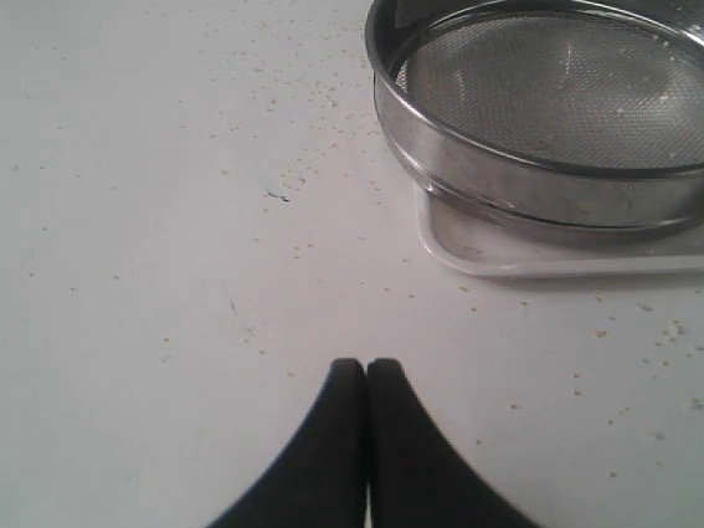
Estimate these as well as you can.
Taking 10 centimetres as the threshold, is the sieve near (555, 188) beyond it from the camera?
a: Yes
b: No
a
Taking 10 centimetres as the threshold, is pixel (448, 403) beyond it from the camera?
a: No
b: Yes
b
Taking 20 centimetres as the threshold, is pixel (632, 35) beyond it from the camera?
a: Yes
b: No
a
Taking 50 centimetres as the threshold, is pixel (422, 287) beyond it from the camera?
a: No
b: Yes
a
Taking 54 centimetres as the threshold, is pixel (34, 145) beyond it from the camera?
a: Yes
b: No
b
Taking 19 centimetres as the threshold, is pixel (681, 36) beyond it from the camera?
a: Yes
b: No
a
